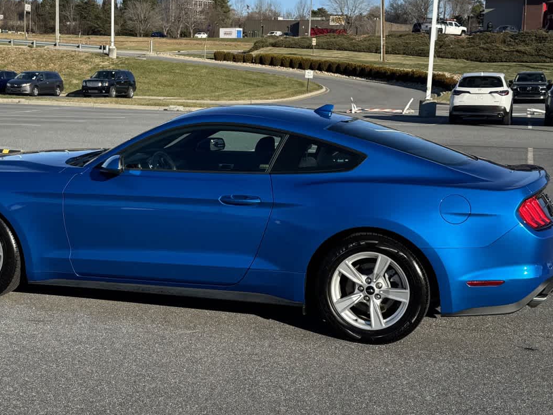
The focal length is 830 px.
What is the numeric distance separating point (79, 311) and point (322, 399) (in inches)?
88.9

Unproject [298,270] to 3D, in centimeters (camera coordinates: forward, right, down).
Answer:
(548, 15, 42)

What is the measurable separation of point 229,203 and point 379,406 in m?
1.74

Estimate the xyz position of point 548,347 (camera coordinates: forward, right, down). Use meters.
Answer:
(5.52, 1.77, 0.91)

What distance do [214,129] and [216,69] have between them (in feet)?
201

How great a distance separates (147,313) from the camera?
6.00 meters

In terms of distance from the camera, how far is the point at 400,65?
244 feet

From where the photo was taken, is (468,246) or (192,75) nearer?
(468,246)

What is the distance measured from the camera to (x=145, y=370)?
4.88 meters

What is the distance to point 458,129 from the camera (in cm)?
2524

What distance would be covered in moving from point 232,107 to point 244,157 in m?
0.55

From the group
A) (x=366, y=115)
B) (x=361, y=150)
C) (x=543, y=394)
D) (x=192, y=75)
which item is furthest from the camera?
(x=192, y=75)

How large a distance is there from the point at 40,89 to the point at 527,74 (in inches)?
1036

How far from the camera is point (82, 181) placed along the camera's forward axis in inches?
229

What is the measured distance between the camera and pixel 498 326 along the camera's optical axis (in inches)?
235

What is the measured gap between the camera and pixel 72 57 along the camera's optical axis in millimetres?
67785

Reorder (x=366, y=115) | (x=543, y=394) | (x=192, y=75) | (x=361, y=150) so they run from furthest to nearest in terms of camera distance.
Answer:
(x=192, y=75) → (x=366, y=115) → (x=361, y=150) → (x=543, y=394)

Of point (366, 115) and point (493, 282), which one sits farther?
point (366, 115)

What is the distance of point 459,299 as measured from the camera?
17.5 ft

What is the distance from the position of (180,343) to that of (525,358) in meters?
2.19

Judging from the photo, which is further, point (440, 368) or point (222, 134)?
point (222, 134)

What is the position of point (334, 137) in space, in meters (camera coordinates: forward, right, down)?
(5.64, 0.39, -0.48)

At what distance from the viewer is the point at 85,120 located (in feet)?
85.0
